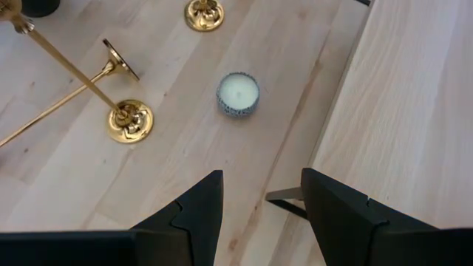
Q: Let me know the depth of the wooden board located at x=83, y=182. (in cm)
A: Approximately 32.0 cm
Q: Planning a pinch grasp on the small tealight: how wide is it in cm?
A: Approximately 5.9 cm
